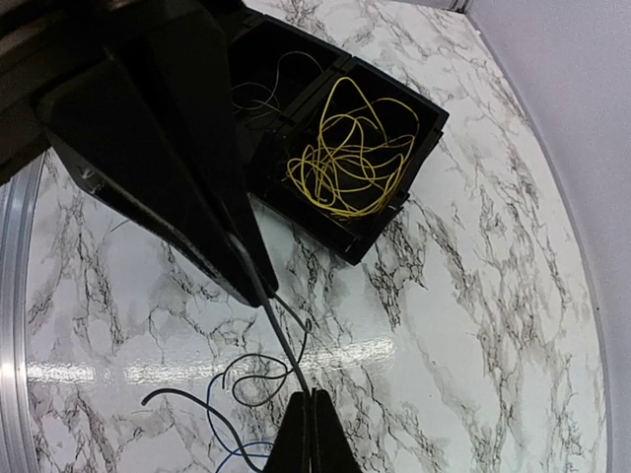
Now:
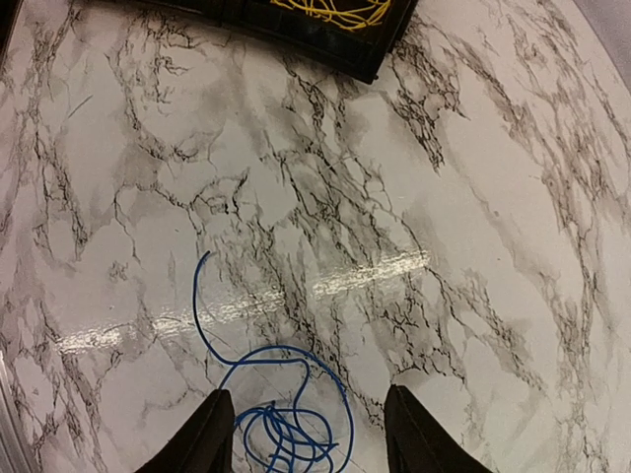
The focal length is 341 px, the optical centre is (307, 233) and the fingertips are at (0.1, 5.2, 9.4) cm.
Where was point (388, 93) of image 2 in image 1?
[368, 265]
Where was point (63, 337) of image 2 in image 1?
[93, 409]
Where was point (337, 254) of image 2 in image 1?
[312, 385]
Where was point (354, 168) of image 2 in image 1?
[332, 325]
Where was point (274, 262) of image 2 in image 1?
[267, 385]
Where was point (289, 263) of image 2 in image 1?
[277, 387]
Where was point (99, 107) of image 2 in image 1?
[138, 232]
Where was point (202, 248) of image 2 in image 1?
[216, 368]
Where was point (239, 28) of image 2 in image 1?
[260, 199]
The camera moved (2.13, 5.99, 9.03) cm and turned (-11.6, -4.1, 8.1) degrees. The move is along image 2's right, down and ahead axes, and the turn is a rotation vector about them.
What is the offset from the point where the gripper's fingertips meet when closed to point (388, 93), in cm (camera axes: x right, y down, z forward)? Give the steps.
Match in image 1: (368, 265)
Lens distortion: too large to triangulate
Depth by eye ≈ 23.7 cm
Right of the camera ≈ 6.1 cm
Down from the camera ≈ -10.6 cm
Offset = (right, down, depth) - fingertips = (6.1, -10.6, 23.7) - (0.1, 5.2, 9.4) = (6.0, -15.8, 14.3) cm
Would closing now pinch that exact spot? no
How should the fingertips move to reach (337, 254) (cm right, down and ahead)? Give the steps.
Match in image 1: (312, 385)
Lens distortion: too large to triangulate
Depth by eye ≈ 21.7 cm
Right of the camera = (x - centre x) · depth / focal length = (337 - 307) · 21.7 / 341 = 1.9 cm
Down from the camera = (y - centre y) · depth / focal length = (254 - 233) · 21.7 / 341 = 1.3 cm
Offset = (right, down, depth) - fingertips = (1.9, 1.3, 21.7) - (0.1, 5.2, 9.4) = (1.8, -3.9, 12.3) cm
Would closing now pinch that exact spot? no
